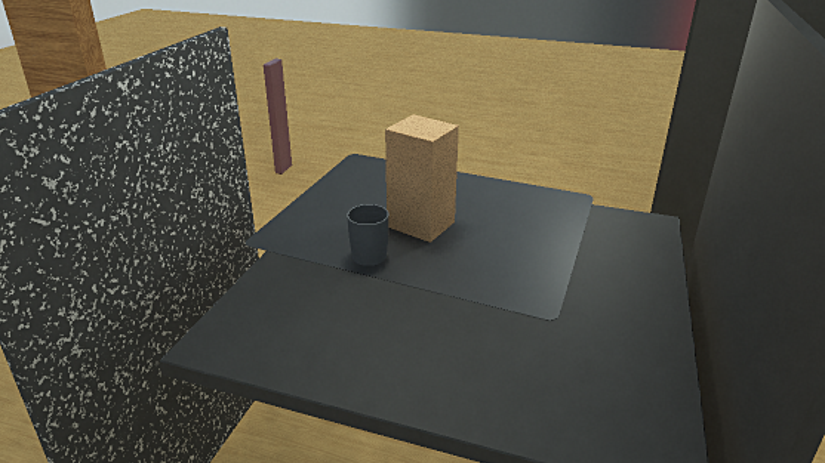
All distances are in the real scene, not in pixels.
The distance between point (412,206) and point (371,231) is 12 centimetres.
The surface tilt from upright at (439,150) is 0°.
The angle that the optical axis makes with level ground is 32°.
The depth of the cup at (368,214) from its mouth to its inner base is 8 centimetres.
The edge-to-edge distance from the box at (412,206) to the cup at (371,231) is 6 centimetres.
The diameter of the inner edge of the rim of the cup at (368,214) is 7 centimetres.
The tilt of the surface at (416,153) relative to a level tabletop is 90°.
